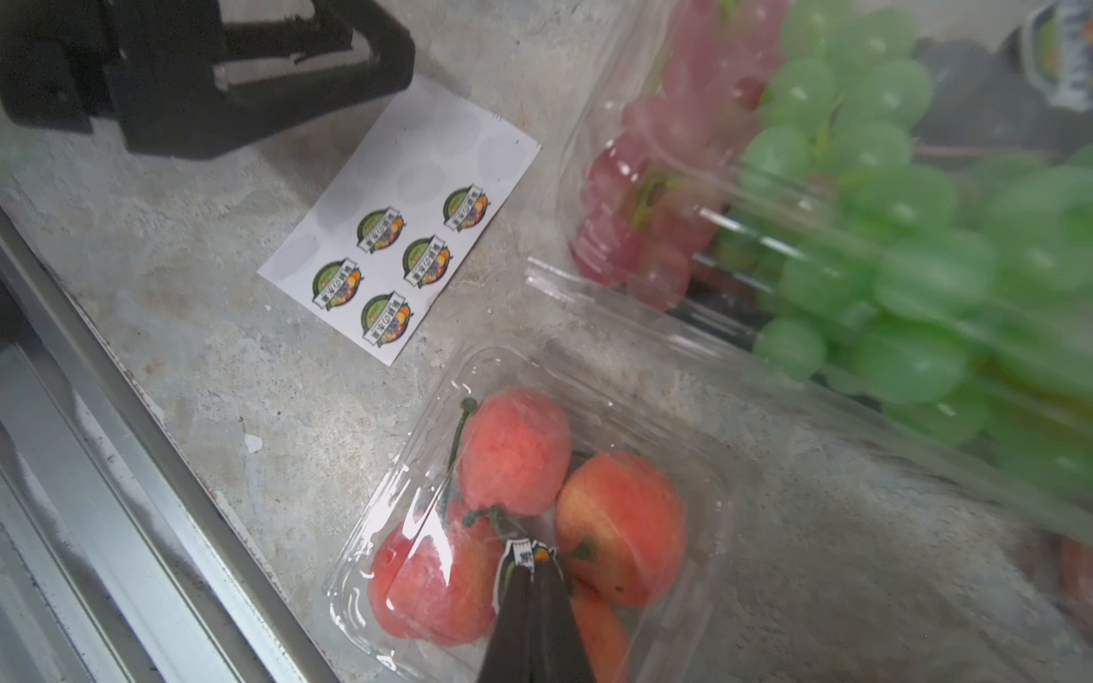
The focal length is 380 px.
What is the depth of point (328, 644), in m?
0.15
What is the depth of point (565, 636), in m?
0.07
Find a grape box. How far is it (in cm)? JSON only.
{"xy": [886, 237], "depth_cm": 8.6}
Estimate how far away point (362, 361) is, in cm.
16.6
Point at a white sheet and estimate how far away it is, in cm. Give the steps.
Pixel: (425, 149)
Edge pixels: (323, 320), (474, 104)
Size in pixels = √((474 - 323)² + (320 - 104)²) = 264 px
True size ≈ 12.1 cm
Distance from the camera = focal length · true size / size in pixels = 380 · 12.1 / 264 = 17.4 cm
